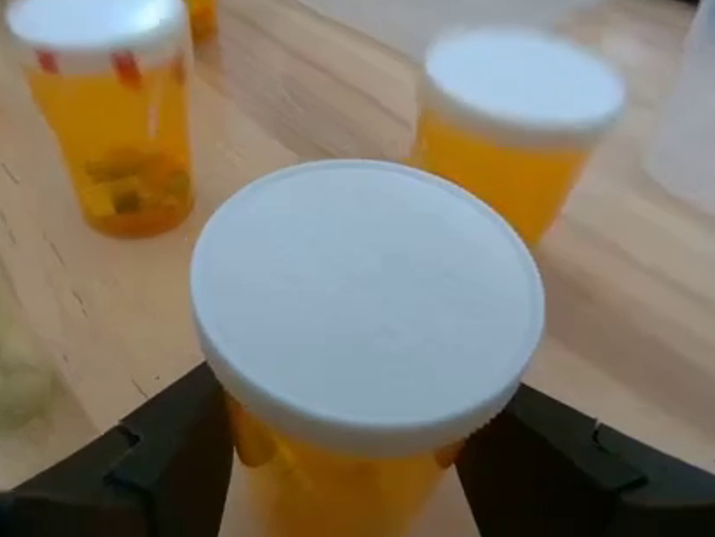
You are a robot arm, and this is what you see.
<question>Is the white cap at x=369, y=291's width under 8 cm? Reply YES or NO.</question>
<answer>YES</answer>
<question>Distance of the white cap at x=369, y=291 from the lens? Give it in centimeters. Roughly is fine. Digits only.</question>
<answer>7</answer>
